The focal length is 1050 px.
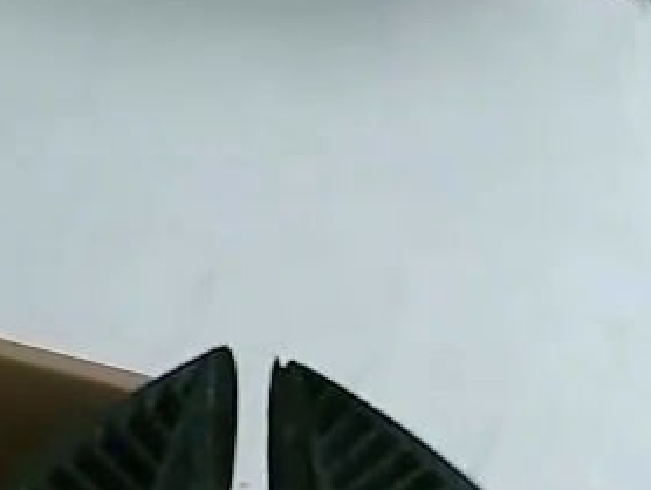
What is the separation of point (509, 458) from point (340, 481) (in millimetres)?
140

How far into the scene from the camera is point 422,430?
245mm

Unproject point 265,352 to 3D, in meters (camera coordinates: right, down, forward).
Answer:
(-0.014, 0.026, 0.252)

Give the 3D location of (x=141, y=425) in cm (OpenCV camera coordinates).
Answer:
(-2.2, 2.1, 12.4)

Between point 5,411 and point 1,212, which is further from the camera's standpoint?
point 1,212

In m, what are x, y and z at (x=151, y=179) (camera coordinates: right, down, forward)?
(-0.047, -0.018, 0.285)

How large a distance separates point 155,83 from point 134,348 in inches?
3.93

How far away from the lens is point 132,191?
28.0 centimetres

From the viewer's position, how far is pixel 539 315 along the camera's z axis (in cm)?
27.9

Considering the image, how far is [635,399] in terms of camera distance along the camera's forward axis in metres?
0.265

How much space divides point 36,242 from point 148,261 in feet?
0.092

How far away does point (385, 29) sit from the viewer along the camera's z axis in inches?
14.08

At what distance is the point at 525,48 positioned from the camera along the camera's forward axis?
14.43 inches

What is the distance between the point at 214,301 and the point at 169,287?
12mm

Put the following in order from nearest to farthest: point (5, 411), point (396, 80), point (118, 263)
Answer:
1. point (5, 411)
2. point (118, 263)
3. point (396, 80)

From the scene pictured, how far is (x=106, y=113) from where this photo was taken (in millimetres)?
299

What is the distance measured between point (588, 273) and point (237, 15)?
0.463ft

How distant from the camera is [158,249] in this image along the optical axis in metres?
0.268

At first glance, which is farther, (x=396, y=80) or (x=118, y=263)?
(x=396, y=80)

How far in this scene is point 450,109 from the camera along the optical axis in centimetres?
33.4

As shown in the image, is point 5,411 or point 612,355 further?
point 612,355

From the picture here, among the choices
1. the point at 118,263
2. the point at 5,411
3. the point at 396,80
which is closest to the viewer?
the point at 5,411

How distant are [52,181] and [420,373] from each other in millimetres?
108
